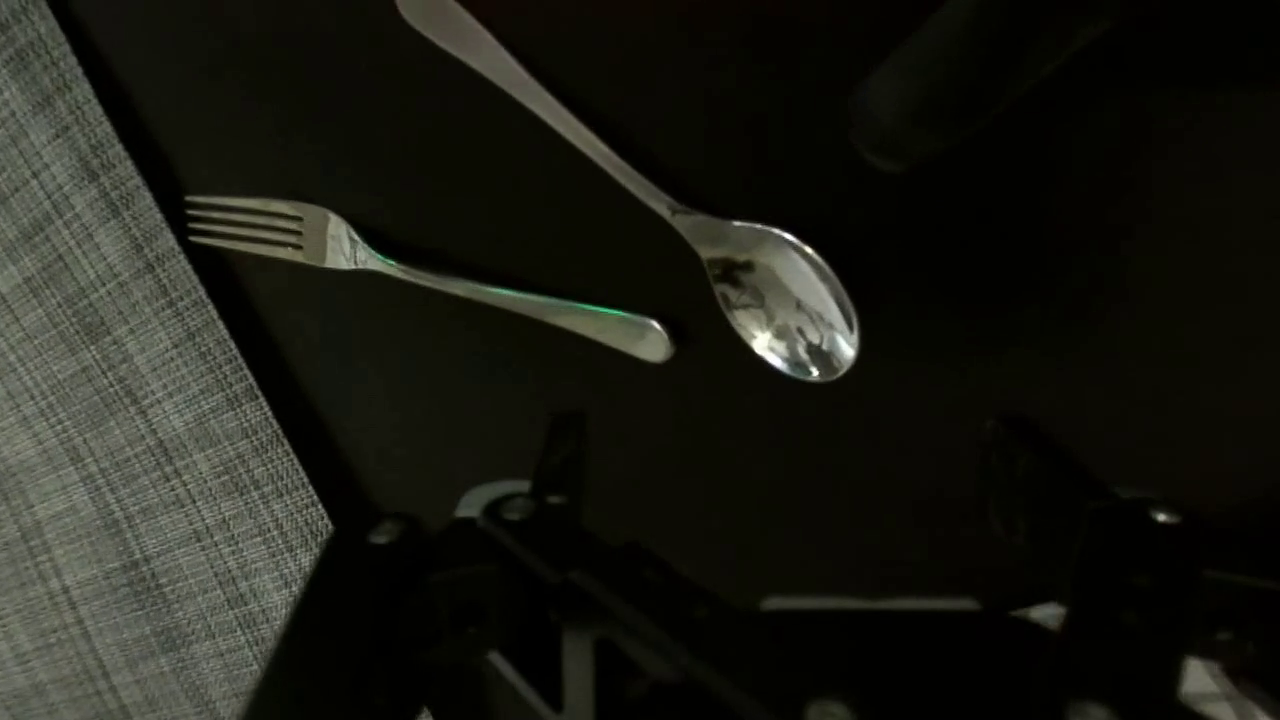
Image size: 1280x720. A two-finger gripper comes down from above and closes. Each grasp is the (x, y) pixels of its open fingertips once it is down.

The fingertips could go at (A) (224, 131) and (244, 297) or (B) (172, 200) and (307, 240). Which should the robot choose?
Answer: A

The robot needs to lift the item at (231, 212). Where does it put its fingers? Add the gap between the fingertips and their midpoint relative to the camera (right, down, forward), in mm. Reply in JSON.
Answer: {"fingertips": [[236, 128], [251, 303]], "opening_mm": 66, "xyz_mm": [-148, -53, 272]}

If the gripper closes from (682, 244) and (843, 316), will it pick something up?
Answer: No

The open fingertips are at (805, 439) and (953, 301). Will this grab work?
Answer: No

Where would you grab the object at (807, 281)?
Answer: [[722, 367], [860, 221]]

